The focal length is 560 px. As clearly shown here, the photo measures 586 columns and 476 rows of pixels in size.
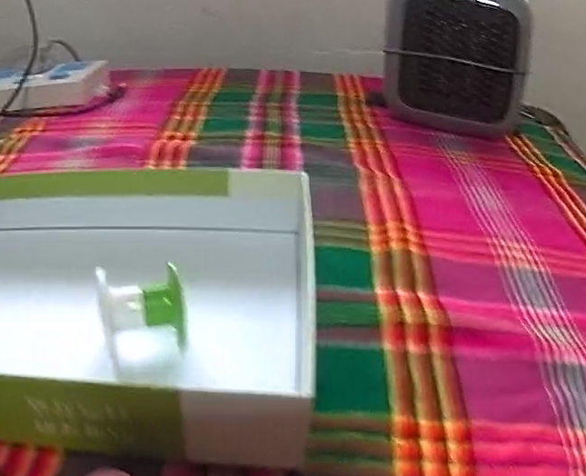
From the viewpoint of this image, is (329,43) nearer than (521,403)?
No

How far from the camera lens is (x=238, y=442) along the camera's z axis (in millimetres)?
161

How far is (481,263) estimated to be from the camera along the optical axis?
0.285 metres

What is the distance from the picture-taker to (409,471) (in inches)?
6.75

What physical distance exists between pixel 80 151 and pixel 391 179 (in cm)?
21.6

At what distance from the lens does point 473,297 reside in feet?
0.851

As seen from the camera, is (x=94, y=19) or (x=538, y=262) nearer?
(x=538, y=262)

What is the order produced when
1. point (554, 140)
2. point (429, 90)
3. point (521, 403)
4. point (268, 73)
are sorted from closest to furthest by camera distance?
point (521, 403), point (429, 90), point (554, 140), point (268, 73)

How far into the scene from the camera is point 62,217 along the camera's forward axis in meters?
0.284

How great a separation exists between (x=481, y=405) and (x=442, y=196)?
0.174 m

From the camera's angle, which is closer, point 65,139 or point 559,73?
point 65,139

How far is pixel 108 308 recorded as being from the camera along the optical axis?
8.53 inches

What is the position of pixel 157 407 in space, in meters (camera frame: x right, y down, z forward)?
(-0.039, 0.048, 0.152)

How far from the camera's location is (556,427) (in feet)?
0.629

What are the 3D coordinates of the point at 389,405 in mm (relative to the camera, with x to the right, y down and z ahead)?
(36, 60, 196)

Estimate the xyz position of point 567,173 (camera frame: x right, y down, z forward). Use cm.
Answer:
(22.4, -6.3, 41.9)

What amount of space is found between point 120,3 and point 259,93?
25.8cm

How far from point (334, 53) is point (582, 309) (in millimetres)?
481

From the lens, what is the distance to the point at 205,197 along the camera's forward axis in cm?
27.8

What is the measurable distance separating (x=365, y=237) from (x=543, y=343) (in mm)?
108

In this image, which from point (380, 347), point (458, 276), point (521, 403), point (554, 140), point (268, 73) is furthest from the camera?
point (268, 73)

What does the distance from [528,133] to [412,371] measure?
0.365 m

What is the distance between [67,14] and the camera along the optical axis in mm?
630
